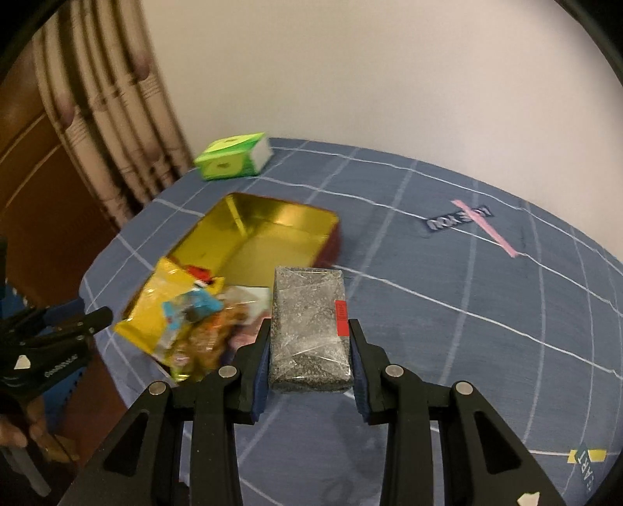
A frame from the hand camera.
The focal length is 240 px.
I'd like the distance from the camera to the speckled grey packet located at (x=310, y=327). 10.2cm
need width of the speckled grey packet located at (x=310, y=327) 3.3cm
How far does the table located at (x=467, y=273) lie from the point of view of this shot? 24.3cm
